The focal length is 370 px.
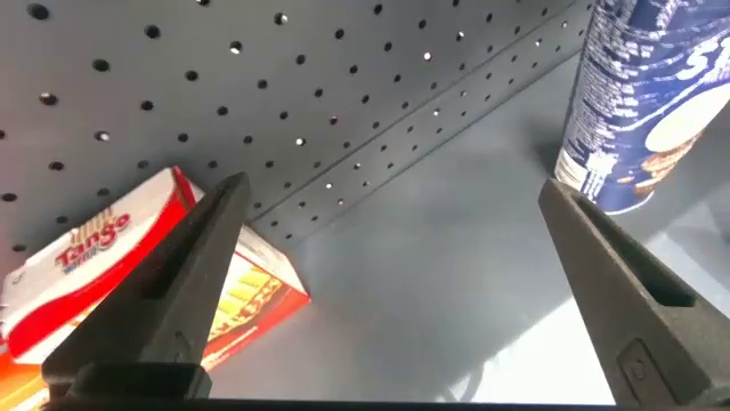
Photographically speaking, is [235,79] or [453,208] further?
[453,208]

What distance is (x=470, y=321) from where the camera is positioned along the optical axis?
0.24 m

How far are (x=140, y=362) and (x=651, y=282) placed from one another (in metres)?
0.11

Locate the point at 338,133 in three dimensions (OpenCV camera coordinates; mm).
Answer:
(-21, -50, 246)

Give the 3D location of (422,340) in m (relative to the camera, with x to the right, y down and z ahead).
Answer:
(0.034, 0.085, 0.243)

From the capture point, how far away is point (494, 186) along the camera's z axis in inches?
11.25

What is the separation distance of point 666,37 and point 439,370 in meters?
0.20

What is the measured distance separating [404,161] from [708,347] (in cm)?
24.6

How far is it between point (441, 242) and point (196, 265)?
0.683 feet

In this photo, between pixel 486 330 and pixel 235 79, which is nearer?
pixel 235 79

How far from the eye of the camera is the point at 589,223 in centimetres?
9.9

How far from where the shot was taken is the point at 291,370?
0.821 ft

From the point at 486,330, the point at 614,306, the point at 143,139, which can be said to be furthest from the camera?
the point at 486,330

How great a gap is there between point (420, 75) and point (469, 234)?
0.12m

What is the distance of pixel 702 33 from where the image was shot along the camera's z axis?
14.5 cm

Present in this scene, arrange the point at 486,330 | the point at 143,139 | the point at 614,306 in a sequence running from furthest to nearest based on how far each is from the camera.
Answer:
the point at 486,330 > the point at 143,139 > the point at 614,306

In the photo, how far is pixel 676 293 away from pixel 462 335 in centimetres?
16.9

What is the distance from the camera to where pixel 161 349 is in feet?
0.24

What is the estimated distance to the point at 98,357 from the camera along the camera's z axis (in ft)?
0.21

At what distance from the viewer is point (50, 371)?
0.206 feet

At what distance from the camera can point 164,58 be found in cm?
15.4

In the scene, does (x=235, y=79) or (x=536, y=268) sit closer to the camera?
(x=235, y=79)

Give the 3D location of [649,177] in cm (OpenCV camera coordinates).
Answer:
(16.7, -1.9, 22.4)
